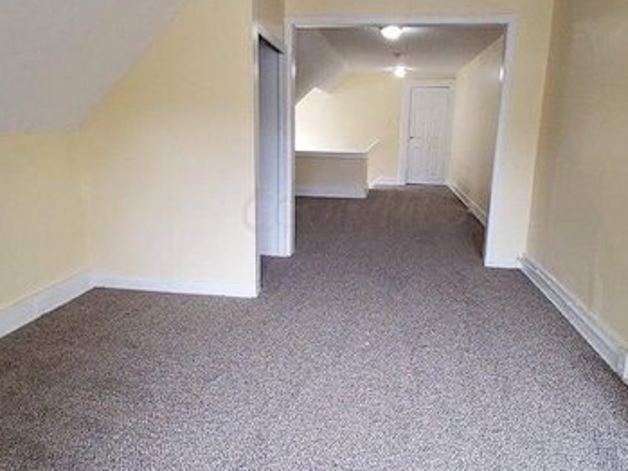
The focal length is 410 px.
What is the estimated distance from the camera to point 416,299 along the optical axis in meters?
2.72

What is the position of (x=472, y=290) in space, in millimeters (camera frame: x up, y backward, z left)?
(-375, -2858, -1140)

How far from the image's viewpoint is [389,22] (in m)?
3.12

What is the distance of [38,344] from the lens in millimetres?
2255

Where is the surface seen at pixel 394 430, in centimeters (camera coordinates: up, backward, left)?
(-70, -154, -31)

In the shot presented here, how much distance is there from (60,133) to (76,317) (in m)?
1.11

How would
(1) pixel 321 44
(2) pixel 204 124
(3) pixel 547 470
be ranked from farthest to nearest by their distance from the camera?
1. (1) pixel 321 44
2. (2) pixel 204 124
3. (3) pixel 547 470

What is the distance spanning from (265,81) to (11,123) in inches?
66.7

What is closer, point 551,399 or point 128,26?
point 551,399

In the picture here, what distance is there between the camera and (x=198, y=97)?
259 cm

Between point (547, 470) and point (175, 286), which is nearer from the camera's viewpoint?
point (547, 470)

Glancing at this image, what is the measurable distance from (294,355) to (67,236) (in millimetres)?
1708

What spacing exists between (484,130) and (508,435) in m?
4.54

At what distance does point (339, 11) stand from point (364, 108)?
5596 millimetres

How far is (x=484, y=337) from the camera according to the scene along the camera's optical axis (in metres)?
2.21

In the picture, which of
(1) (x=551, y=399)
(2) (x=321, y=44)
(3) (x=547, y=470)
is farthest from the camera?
(2) (x=321, y=44)

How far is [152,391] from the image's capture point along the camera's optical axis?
1830 mm

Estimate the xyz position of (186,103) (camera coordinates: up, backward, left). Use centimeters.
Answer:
(84, -262, 77)

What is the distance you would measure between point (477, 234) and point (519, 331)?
2.33 metres

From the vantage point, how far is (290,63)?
3.28 metres

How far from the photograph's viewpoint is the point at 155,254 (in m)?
2.90

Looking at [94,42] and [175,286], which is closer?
[94,42]

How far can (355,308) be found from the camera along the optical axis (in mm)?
2598
